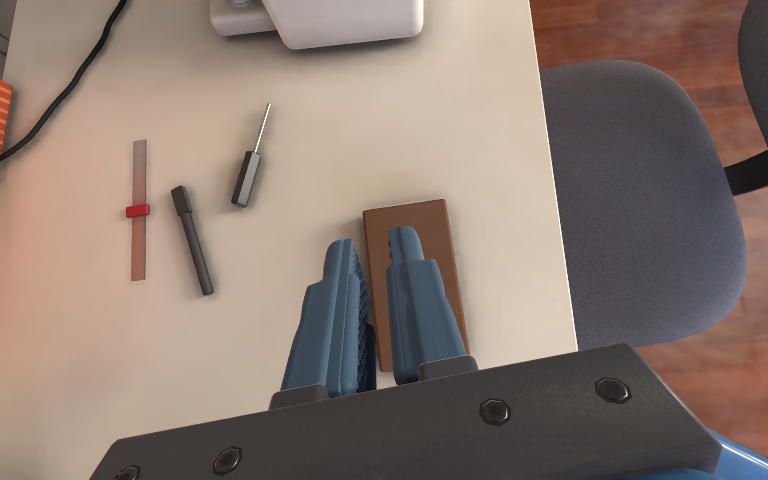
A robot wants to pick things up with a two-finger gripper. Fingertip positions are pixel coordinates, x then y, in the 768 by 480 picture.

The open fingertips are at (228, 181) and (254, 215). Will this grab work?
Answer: Yes

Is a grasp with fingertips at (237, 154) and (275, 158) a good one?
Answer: Yes

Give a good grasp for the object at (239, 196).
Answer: [[241, 153], [273, 159]]

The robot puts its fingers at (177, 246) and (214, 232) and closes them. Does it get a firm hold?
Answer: Yes

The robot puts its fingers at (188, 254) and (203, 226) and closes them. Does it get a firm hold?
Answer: No

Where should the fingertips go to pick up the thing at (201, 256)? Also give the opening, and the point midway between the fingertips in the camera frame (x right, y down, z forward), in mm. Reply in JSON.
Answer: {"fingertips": [[181, 246], [210, 234]], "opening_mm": 31, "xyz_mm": [-184, 0, 363]}

